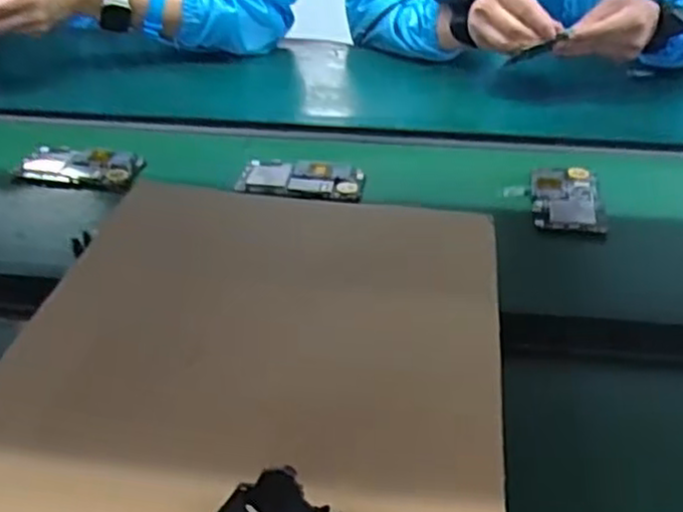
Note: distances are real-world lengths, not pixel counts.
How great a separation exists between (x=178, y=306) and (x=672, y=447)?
40.0cm

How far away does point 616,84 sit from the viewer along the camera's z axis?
1024 millimetres

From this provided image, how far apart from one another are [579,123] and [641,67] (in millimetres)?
108

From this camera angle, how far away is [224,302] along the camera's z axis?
1.654 ft

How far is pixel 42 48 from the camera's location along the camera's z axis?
106.6 centimetres

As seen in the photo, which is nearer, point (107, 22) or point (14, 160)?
point (14, 160)

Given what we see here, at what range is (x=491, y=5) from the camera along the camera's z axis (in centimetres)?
87.5

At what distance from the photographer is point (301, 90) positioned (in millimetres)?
1012

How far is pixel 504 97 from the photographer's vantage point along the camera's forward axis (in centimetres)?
103.4

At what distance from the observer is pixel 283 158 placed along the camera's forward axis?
76.6 centimetres

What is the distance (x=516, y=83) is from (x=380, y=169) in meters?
0.377

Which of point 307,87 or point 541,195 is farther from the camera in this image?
point 307,87

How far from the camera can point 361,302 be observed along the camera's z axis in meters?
0.519

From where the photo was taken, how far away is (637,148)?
2.699 ft

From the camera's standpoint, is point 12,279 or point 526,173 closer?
point 12,279

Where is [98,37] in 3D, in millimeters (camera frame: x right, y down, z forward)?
(-361, -326, 1116)

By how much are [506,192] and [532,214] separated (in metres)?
0.045

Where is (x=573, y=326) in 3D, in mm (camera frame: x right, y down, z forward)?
(179, 55, 572)

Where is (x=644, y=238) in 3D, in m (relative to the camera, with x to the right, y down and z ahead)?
(0.273, -0.016, 0.666)

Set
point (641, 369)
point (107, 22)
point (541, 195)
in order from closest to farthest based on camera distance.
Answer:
point (641, 369)
point (541, 195)
point (107, 22)

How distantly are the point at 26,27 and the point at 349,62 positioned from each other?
0.426 m

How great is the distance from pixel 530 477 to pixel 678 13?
2.080ft

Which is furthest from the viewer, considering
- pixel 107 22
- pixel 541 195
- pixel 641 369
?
pixel 107 22
